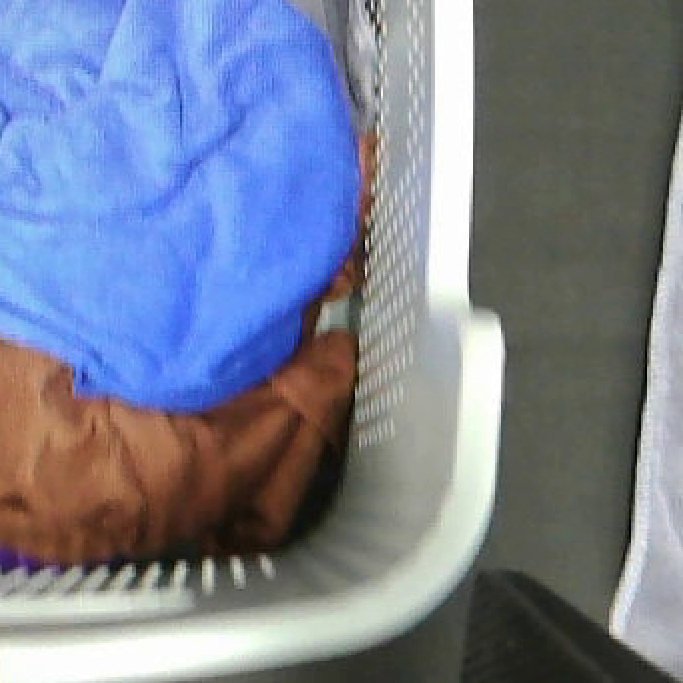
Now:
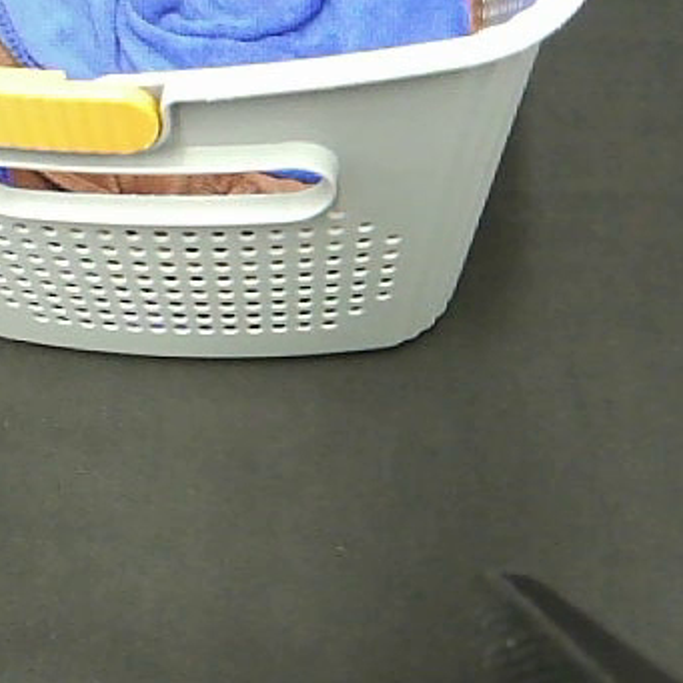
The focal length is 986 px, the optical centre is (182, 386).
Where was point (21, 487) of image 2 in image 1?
out of view
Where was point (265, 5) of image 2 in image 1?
[123, 179]
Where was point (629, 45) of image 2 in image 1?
[541, 138]
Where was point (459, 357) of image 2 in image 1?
hidden
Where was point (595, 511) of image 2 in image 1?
out of view
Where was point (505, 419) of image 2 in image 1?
hidden
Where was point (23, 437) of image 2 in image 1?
out of view
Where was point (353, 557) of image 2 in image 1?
out of view
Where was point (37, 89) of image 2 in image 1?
out of view
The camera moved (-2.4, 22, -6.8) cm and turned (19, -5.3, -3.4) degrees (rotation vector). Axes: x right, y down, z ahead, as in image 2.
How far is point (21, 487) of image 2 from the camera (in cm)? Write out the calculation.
Match in image 1: out of view, so can't triangulate
Depth ≈ 42.8 cm
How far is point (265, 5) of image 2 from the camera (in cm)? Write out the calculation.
Match in image 1: (123, 179)
Lens distortion: small
Without the rotation = (123, 179) rotated by (-19, 5.3, 3.4) degrees = (218, 509)
Parallax in y = 509 − 5 = 504 px
Pixels from centre = 509 − 386 = 123 px
Depth = (focal length × move down − pixels from centre × move ahead) / parallax = (986 × 22 − 123 × (-6.8)) / 504 = (21692 − (-836.4)) / 504 = 22528.4 / 504 = 44.7 cm
